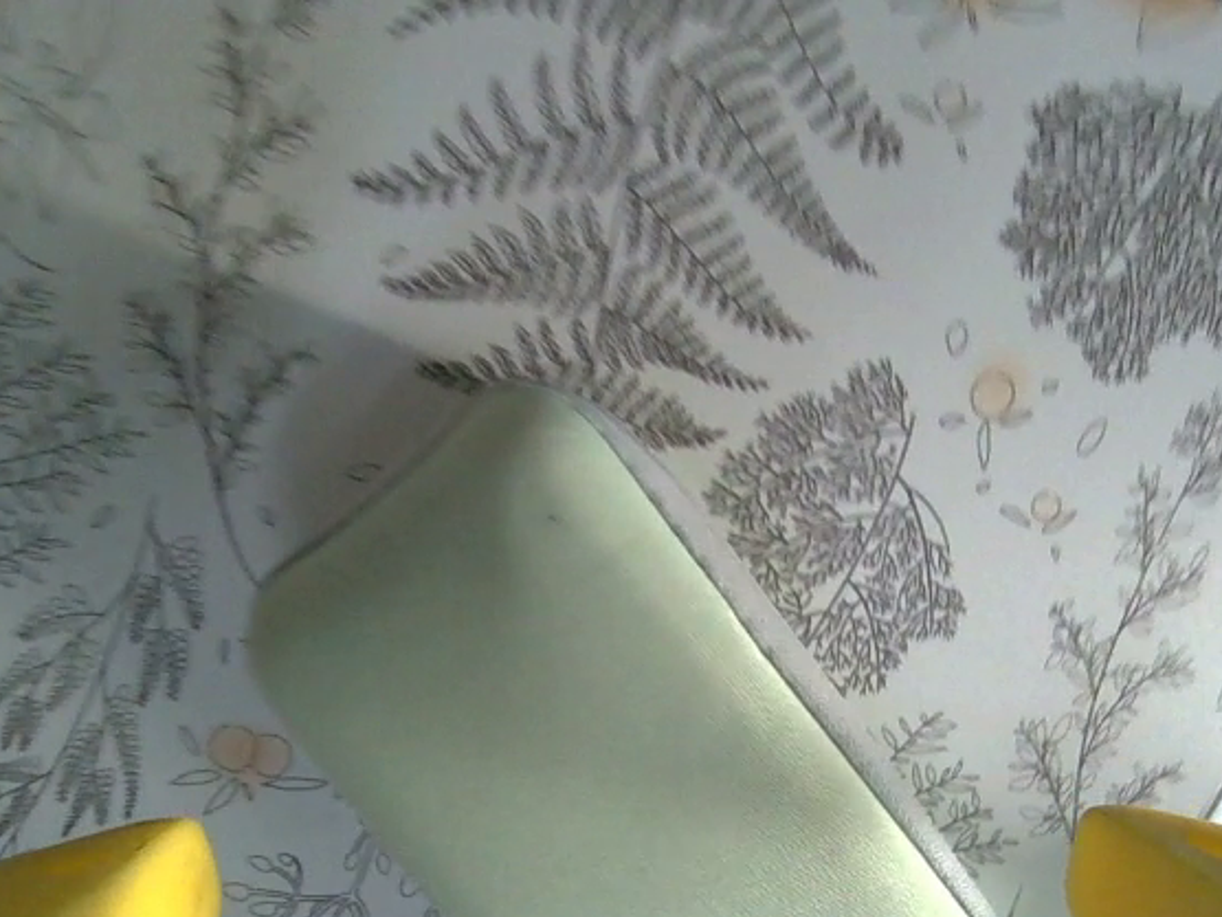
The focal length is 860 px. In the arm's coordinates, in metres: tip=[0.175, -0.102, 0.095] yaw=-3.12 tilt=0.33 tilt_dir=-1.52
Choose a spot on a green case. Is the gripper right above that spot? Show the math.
Green case: pixel (627, 814)
Where the gripper would land: (643, 733)
Error right in the picture ~ -0.002 m
Error up in the picture ~ -0.013 m
Picture right, in the arm's axes = (cos(yaw), sin(yaw)) = (cos(-3.12), sin(-3.12)) = (-1.000, -0.022)
Picture up, in the arm's axes = (-sin(yaw), cos(yaw)) = (0.022, -1.000)
Move = error right * picture right + error up * picture up = -0.002 * (-1.000, -0.022) + (-0.013) * (0.022, -1.000) = (0.002, 0.013) m
Target = tip + move = (0.175, -0.102) + (0.002, 0.013) = (0.177, -0.089) m
Length of the move = sqrt(0.002**2 + 0.013**2) = 0.013 m
Lined up (within 0.02 m)? 0.013 < 0.02, so yes
